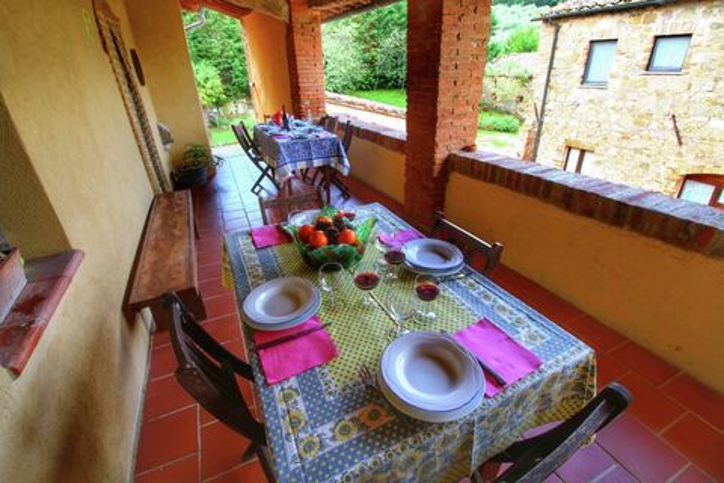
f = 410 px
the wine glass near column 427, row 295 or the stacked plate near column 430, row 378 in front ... the stacked plate
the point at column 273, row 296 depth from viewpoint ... 1.3 m
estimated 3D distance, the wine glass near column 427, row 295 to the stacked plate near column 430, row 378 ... 0.3 m
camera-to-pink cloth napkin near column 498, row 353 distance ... 1.1 m
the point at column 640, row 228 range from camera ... 1.8 m
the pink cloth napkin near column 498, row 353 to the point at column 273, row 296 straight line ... 0.7 m
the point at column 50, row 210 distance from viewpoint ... 1.2 m
